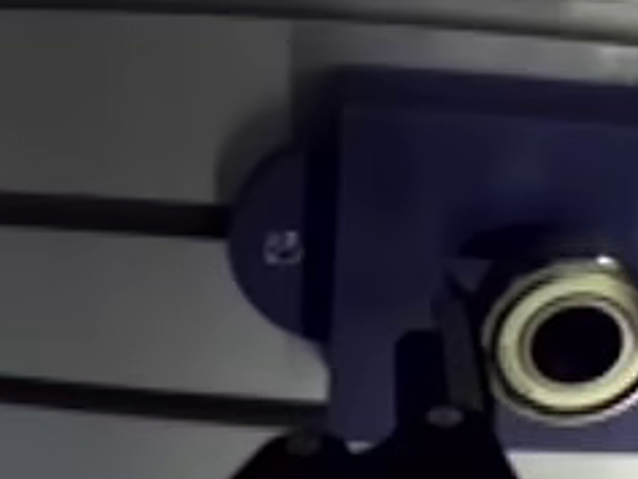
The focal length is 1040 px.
<question>Distance between the spot at [609, 220] and the spot at [25, 52] please
Report lengths in cm. Just the number.</question>
<answer>12.2</answer>
<question>Can you tell if the spot at [333, 133] is more than 8.7 cm away from the camera? Return a boolean.</question>
<answer>true</answer>
<question>Give me the depth of the spot at [131, 155]. Report lengths in cm. Just the number.</question>
<answer>21.7</answer>
<question>Give me the range from the camera to the spot at [566, 447]. Report lengths in cm. Just the number.</question>
<answer>21.0</answer>
<question>Estimate the camera's range to the spot at [609, 220]. Report lengths in cm. Just the number.</question>
<answer>19.0</answer>
<question>For this image, determine the depth of the spot at [25, 52]. Report lengths in cm. Just the number.</question>
<answer>20.8</answer>
<question>At what distance from the camera does the spot at [82, 9] appear in cm? Just the number.</question>
<answer>20.5</answer>
